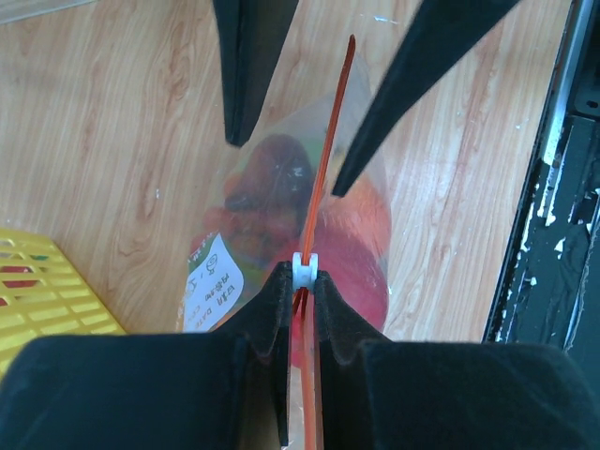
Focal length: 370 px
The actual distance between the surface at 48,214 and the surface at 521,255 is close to 19 inches.
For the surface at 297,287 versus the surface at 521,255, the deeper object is the surface at 521,255.
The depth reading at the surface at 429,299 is 14 inches.
